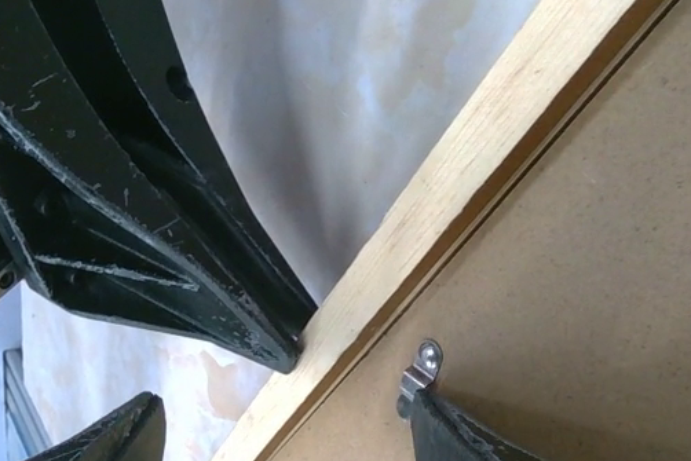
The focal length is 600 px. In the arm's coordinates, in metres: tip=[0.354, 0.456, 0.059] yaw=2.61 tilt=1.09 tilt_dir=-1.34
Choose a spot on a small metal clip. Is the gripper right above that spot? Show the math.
Small metal clip: at (419, 374)
Going straight down, the gripper lands at: (371, 384)
Error right in the picture ≈ 0.018 m
Error up in the picture ≈ 0.007 m
Picture right, in the arm's axes = (cos(yaw), sin(yaw)) = (cos(2.61), sin(2.61)) = (-0.862, 0.507)
Picture up, in the arm's axes = (-sin(yaw), cos(yaw)) = (-0.507, -0.862)
Move = error right × picture right + error up × picture up = 0.018 × (-0.862, 0.507) + 0.007 × (-0.507, -0.862) = (-0.019, 0.003) m
New position = tip + move = (0.354, 0.456) + (-0.019, 0.003) = (0.335, 0.459) m
Distance to move = √((-0.019)² + 0.003²) = 0.019 m
Lined up (within 0.02 m)? 0.019 < 0.02, so yes
